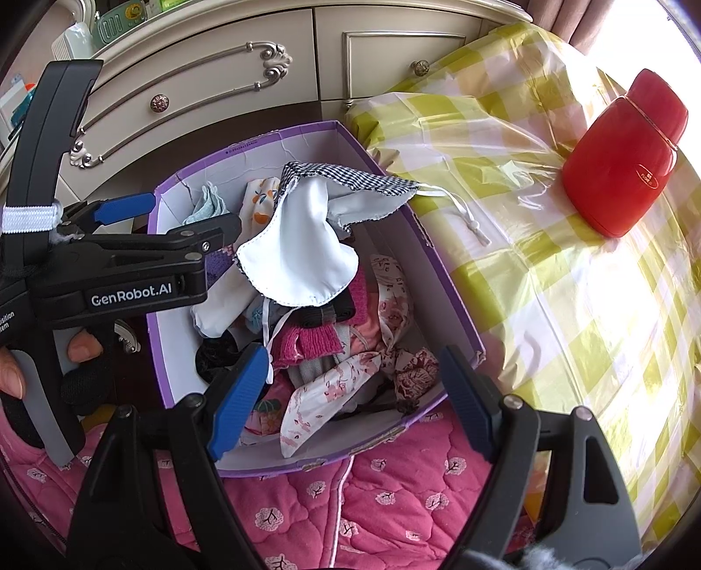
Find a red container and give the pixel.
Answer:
(621,162)

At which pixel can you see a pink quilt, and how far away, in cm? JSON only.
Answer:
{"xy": [394, 495], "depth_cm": 15.7}

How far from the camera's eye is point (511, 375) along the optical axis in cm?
17.2

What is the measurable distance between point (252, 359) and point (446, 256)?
0.172 m

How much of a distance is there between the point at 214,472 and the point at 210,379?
0.711 feet

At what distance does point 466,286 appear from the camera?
20.3 centimetres

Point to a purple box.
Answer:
(246,140)

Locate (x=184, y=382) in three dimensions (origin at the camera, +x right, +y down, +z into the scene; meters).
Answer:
(-0.153, 0.098, 0.193)

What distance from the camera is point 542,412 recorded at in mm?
64

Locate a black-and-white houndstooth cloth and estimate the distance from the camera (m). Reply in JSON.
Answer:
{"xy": [350, 177], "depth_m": 0.198}

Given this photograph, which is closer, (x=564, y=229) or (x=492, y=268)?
(x=492, y=268)

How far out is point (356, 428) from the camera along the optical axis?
0.193m

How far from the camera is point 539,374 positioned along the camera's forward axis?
17.0 centimetres

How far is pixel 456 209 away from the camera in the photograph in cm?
23.4

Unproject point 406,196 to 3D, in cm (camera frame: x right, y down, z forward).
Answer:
(4.0, -5.9, 19.9)

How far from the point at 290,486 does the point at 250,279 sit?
0.557 feet

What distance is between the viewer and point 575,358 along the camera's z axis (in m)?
0.173

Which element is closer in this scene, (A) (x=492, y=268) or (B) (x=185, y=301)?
(B) (x=185, y=301)

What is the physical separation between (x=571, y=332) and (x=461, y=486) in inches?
6.62

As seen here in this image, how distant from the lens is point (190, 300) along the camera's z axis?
100 millimetres

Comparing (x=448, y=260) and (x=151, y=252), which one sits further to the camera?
(x=448, y=260)

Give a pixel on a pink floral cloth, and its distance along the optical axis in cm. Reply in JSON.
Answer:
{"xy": [332, 390], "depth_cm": 21.0}
